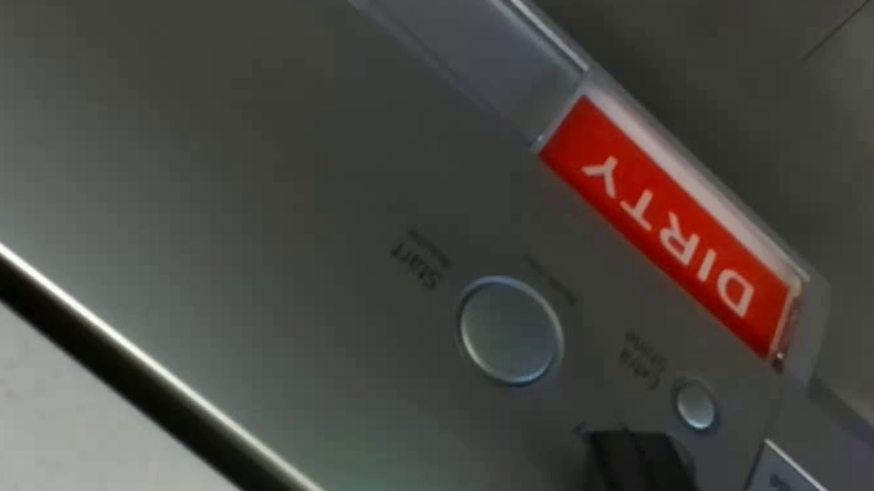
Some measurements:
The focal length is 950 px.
I'd like to know the width of the round button @ (x=507, y=321). Measure in millimeters. Just the number.
21
Who is nearer to the camera, the round button @ (x=507, y=321) or the red DIRTY label?
round button
